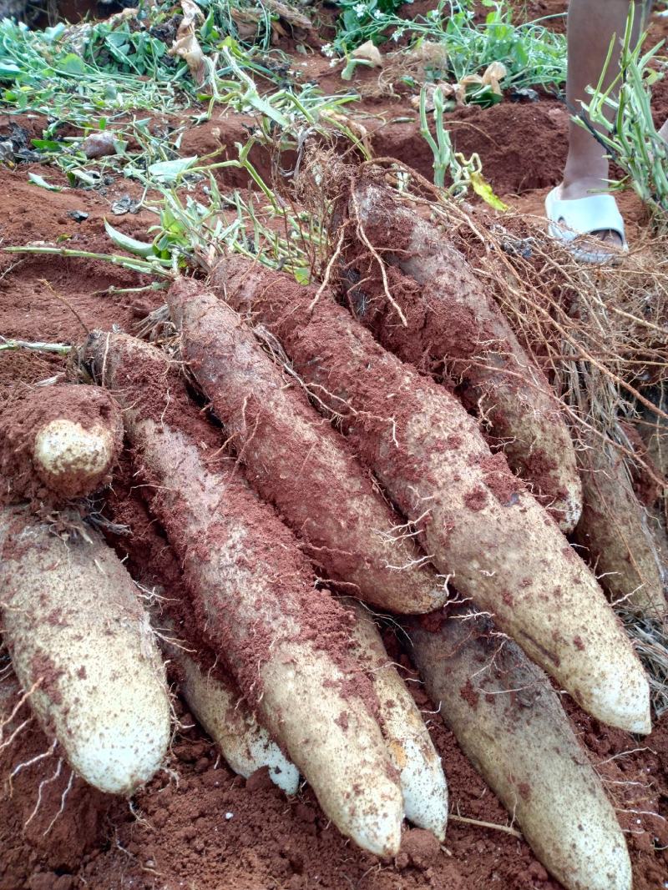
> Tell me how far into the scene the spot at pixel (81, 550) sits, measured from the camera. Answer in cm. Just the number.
92.0
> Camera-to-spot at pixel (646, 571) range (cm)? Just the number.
101.7
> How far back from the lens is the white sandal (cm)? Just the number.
132.1
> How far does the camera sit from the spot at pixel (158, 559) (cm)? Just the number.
97.6
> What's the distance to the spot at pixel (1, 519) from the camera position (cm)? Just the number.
93.0
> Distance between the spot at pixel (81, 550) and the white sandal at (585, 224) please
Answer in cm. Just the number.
86.1
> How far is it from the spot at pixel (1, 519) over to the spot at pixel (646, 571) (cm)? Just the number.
70.6
